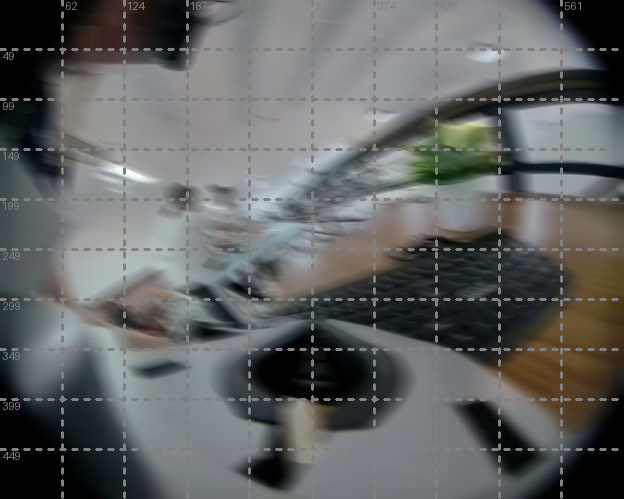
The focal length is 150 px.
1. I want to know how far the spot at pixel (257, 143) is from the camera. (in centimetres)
345.4 cm
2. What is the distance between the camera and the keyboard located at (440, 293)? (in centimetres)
12.3 cm
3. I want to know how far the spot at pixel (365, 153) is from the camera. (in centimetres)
61.4 cm
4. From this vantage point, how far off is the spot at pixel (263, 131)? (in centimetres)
320.3 cm
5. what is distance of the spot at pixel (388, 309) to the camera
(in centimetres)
14.3 cm
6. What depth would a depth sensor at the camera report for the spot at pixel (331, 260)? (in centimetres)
37.7 cm
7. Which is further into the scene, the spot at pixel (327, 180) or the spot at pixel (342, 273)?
the spot at pixel (327, 180)
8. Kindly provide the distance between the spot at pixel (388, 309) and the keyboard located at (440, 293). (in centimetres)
5.8 cm
